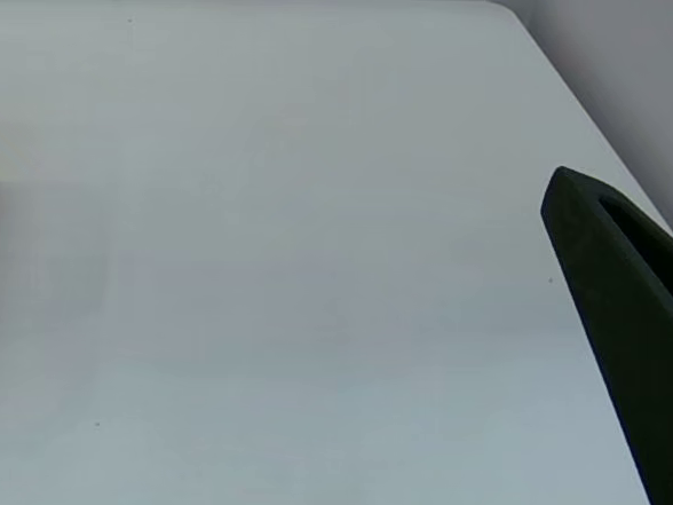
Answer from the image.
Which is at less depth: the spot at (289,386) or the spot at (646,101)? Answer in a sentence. Between the spot at (289,386) and the spot at (646,101), the lens is nearest to the spot at (289,386).
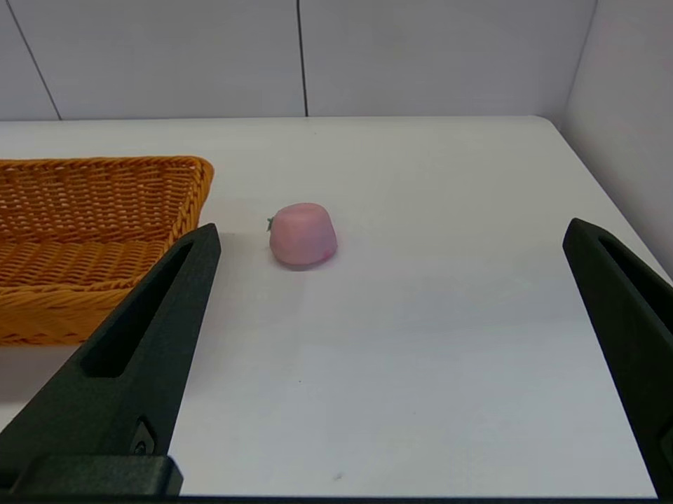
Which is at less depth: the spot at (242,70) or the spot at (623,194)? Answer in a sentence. Between the spot at (242,70) and the spot at (623,194), the lens is nearest to the spot at (623,194).
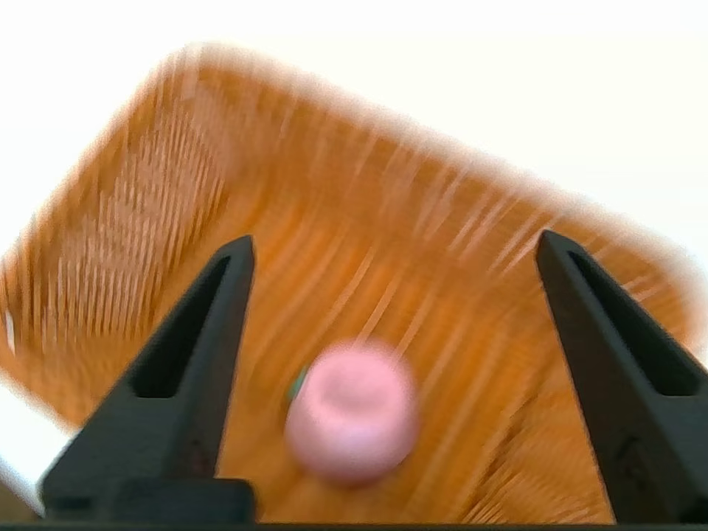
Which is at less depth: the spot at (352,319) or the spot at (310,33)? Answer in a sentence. Between the spot at (352,319) and the spot at (310,33), the lens is nearest to the spot at (352,319).
